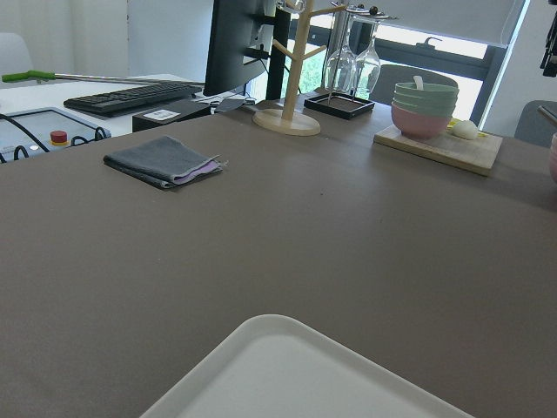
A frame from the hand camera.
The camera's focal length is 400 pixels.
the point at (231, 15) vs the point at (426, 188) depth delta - 18.7 centimeters.
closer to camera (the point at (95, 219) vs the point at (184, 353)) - The point at (184, 353).
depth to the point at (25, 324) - 29.9 centimeters.
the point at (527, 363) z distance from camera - 34.5 centimeters.
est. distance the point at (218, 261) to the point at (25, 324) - 16.9 centimeters.
